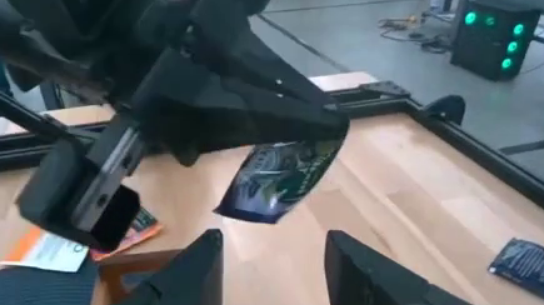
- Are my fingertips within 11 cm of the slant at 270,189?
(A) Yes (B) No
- A
